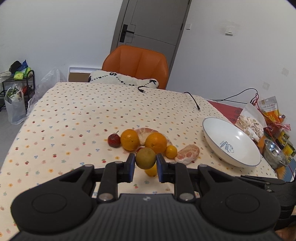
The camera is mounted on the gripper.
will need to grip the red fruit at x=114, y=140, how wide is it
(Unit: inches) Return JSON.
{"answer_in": 1.0}

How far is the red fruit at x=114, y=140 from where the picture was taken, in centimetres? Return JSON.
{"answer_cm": 24.6}

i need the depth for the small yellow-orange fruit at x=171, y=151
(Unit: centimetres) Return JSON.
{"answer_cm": 25.6}

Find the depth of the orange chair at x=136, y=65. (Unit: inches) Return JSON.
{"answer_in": 37.6}

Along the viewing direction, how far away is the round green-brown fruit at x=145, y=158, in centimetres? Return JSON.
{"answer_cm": 14.4}

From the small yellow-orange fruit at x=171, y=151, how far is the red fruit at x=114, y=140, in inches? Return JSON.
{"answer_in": 4.3}

